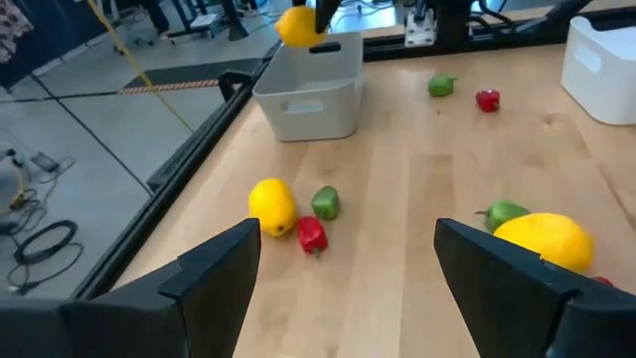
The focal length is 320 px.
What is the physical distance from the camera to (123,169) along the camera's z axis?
7.268 ft

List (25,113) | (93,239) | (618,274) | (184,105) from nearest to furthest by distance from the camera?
(618,274), (93,239), (184,105), (25,113)

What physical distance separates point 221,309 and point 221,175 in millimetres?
398

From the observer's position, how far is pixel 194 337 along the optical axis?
0.209ft

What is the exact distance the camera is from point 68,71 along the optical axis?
4387mm

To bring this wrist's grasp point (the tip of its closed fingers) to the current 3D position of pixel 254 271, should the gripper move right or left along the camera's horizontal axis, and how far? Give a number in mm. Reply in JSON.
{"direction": "left", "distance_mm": 31}

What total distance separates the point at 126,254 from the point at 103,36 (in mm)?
6169

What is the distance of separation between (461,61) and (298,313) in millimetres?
501

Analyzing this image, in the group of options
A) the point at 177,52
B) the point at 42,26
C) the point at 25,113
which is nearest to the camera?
the point at 25,113

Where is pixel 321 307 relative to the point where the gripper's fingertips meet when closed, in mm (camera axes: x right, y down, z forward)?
(-9, 90, 171)

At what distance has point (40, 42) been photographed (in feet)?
14.36

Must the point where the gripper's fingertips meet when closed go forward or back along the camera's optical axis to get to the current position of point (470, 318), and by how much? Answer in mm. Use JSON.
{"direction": "back", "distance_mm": 22}

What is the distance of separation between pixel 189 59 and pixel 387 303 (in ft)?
13.51

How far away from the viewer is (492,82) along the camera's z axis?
1.602 ft

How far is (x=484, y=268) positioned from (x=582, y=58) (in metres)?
0.45

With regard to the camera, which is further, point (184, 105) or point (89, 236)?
point (184, 105)

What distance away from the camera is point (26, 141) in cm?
287.2

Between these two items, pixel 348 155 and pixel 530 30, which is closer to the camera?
pixel 348 155

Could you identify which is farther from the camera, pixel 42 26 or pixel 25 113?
pixel 42 26

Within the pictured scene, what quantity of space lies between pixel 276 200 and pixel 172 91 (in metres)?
3.25

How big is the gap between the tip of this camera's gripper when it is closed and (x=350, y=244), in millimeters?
220

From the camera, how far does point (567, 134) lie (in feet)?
1.23

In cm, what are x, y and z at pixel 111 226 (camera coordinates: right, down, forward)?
(-116.4, 24.1, 178.0)

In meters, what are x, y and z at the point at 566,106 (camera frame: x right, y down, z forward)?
(0.317, -0.098, 0.411)

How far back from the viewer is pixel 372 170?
0.40 metres

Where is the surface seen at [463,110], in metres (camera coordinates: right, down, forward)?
(0.200, -0.101, 0.449)

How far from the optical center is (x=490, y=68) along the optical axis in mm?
519
